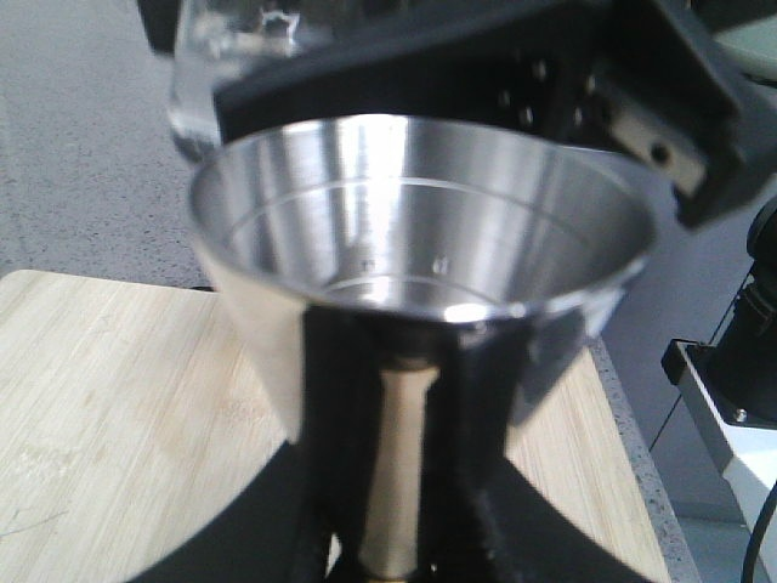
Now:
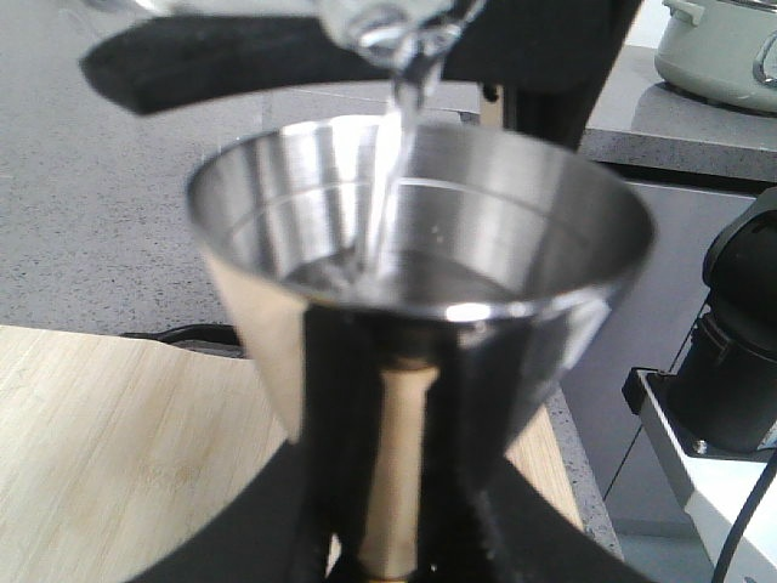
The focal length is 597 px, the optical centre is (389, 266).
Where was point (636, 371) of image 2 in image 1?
[676, 342]
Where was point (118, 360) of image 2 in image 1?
[192, 310]
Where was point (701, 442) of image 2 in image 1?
[740, 411]
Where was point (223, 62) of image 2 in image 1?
moved
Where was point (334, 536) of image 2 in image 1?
on the gripper
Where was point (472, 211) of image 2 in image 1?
moved
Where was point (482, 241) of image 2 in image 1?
moved
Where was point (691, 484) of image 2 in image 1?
[730, 450]
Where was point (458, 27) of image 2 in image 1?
out of view
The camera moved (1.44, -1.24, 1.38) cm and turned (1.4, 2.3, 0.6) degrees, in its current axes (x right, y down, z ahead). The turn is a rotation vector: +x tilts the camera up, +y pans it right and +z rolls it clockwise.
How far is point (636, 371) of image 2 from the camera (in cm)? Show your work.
Same point in image 1: (676, 342)
Lens distortion: small
Without the rotation = (676, 342) rotated by (-1.4, -2.3, -0.6) degrees = (649, 353)
Disparity in y = 353 - 371 = -18 px
Pixels from centre = 353 - 266 = 87 px
Depth = (focal length × move down - pixels from centre × move ahead) / disparity = (597 × (-1.24) - 87 × 1.38) / (-18) = (-740.28 - 120.06) / (-18) = -860.34 / (-18) = 47.8 cm
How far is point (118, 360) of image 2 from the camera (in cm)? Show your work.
Same point in image 1: (192, 310)
Lens distortion: small
Without the rotation = (192, 310) rotated by (-1.4, -2.3, -0.6) degrees = (165, 328)
Disparity in x = 165 - 118 = 47 px
Pixels from centre = 165 - 389 = -224 px
Depth = (focal length × move right - pixels from centre × move ahead) / disparity = (597 × 1.44 - (-224) × 1.38) / 47 = (859.68 - (-309.12)) / 47 = 1168.8 / 47 = 24.9 cm
